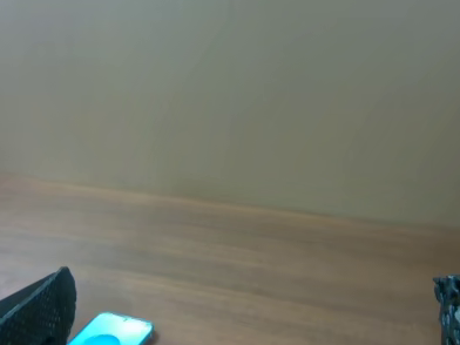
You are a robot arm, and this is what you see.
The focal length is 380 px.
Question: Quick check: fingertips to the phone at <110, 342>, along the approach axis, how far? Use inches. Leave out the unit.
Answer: 7

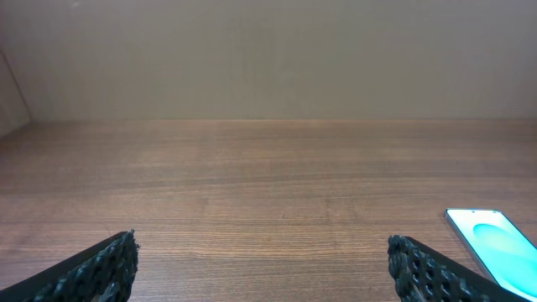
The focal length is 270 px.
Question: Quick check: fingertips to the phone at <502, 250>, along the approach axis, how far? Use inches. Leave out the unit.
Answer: 6

